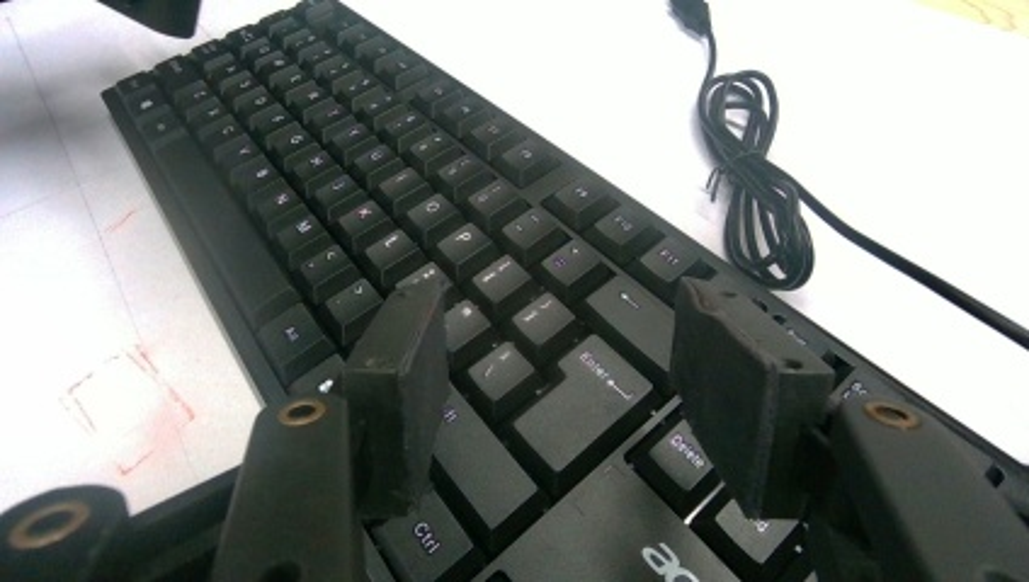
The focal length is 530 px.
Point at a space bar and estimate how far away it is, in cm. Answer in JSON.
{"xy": [263, 292], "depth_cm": 16.4}
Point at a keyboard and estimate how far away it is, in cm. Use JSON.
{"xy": [353, 185], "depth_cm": 18.7}
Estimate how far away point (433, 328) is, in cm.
9.1
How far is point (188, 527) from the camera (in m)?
0.063
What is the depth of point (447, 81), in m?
0.229
